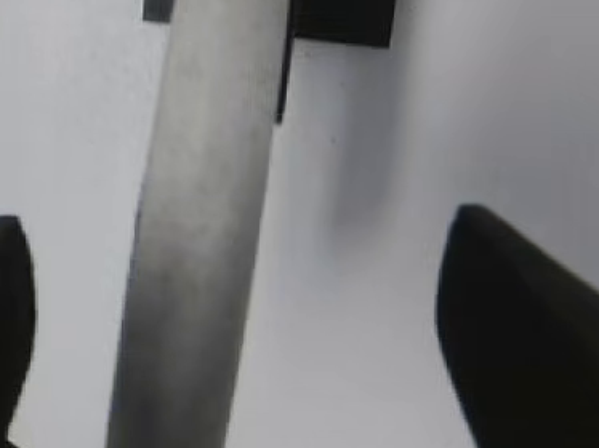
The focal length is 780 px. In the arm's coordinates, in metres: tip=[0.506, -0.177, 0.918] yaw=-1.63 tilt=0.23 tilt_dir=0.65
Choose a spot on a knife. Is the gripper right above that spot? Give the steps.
Knife: at (204, 159)
Going straight down, the gripper lands at: (239, 276)
Error right in the image ≈ -0.003 m
Error up in the image ≈ 0.023 m
Image right, in the arm's axes = (cos(yaw), sin(yaw)) = (cos(-1.63), sin(-1.63)) = (-0.059, -0.998)
Image up, in the arm's axes = (-sin(yaw), cos(yaw)) = (0.998, -0.059)
Move = error right × image right + error up × image up = -0.003 × (-0.059, -0.998) + 0.023 × (0.998, -0.059) = (0.023, 0.002) m
Target = tip + move = (0.506, -0.177) + (0.023, 0.002) = (0.529, -0.175) m
Length of the move = √(0.023² + 0.002²) = 0.023 m
Lined up (within 0.02 m)? 0.023 ≥ 0.02, so no
